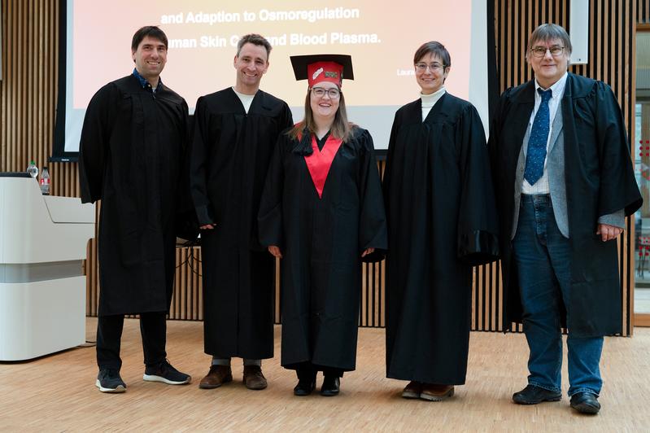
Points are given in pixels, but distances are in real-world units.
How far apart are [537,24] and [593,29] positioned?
42 centimetres

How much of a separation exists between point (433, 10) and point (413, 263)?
2.97 metres

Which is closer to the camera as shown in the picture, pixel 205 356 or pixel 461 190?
pixel 461 190

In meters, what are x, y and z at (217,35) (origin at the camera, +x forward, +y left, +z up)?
(5.79, 0.87, 1.47)

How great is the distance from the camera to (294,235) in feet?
10.6

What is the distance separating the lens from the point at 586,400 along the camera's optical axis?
9.57 feet

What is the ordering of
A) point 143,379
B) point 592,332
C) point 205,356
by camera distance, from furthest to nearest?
point 205,356 → point 143,379 → point 592,332

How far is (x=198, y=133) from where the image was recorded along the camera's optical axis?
344cm

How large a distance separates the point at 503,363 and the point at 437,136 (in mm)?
1676

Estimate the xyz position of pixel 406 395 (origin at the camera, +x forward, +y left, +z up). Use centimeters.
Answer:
(321, -37, -80)

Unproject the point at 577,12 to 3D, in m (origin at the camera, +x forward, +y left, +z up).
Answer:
(5.42, -1.92, 1.55)

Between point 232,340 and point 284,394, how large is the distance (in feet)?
1.16

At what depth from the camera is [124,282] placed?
3357 mm

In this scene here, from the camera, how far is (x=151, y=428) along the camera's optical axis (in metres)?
2.67

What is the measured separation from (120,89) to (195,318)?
3058 mm

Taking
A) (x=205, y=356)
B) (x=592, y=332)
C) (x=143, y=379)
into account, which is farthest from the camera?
(x=205, y=356)

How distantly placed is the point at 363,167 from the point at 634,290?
11.6 feet

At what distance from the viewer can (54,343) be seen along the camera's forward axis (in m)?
4.32

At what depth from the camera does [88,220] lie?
4730 millimetres

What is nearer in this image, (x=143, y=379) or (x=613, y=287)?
(x=613, y=287)

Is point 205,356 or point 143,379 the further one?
point 205,356

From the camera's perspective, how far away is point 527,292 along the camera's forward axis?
3.15 m

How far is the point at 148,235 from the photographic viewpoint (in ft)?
11.1
